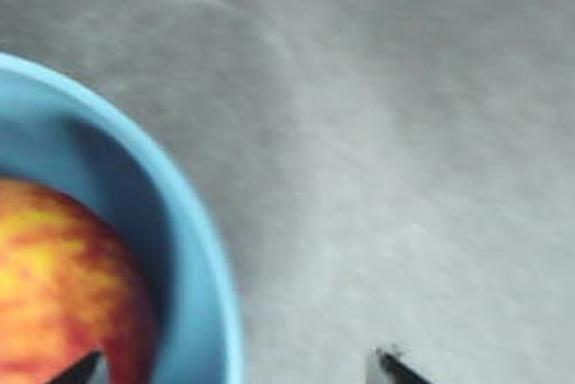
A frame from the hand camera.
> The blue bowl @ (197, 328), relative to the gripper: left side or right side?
left
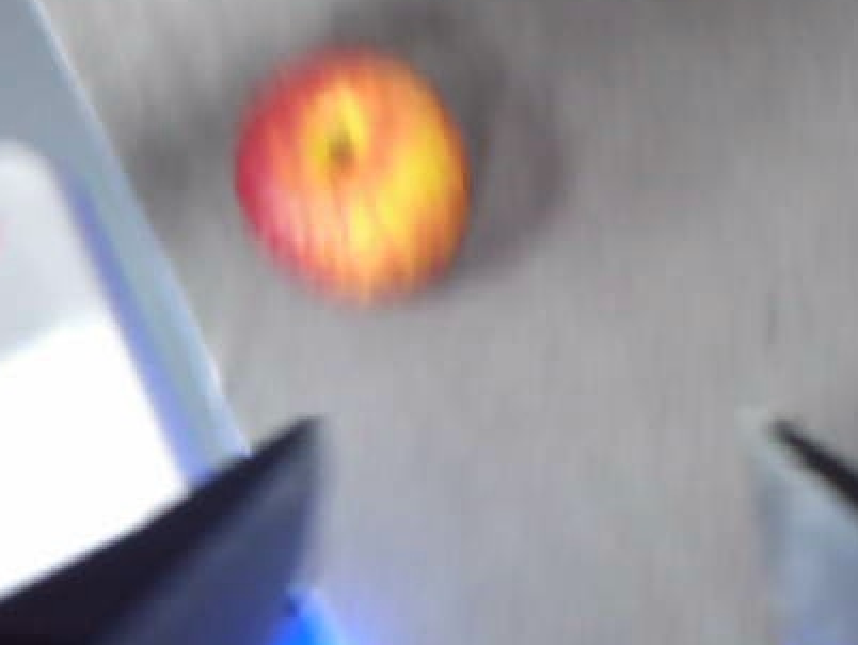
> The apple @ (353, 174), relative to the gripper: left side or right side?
left
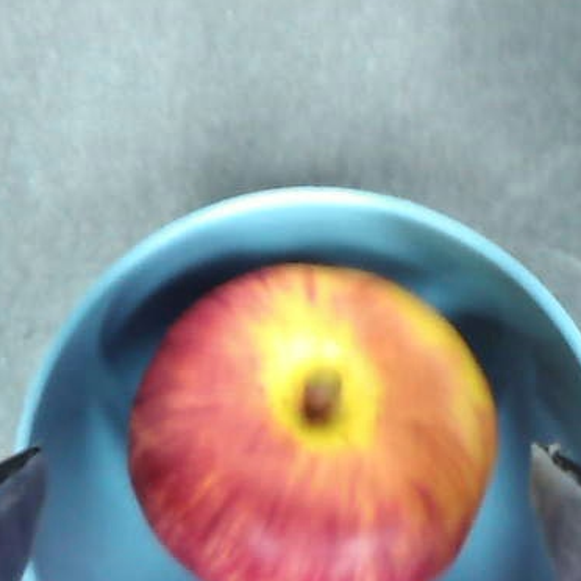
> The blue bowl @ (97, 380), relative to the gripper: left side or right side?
left
